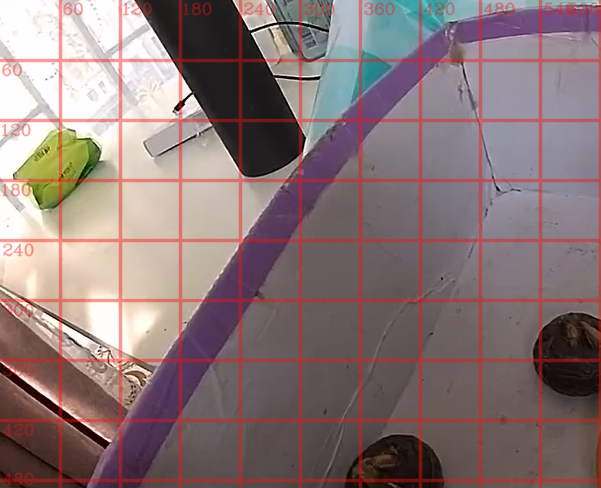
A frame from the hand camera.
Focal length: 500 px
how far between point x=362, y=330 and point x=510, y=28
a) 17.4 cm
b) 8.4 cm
a
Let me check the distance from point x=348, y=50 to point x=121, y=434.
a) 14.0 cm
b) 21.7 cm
b
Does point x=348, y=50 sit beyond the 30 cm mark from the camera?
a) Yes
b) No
b
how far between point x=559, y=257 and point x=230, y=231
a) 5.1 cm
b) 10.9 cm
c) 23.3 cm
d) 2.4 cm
c
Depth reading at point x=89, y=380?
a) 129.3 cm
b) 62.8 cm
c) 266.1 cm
b
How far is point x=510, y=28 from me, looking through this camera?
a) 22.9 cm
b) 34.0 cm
a
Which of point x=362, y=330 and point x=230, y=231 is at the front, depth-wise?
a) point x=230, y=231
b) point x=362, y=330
b
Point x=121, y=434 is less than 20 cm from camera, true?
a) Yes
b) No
a
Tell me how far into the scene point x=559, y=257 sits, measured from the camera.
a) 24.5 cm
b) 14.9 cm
a
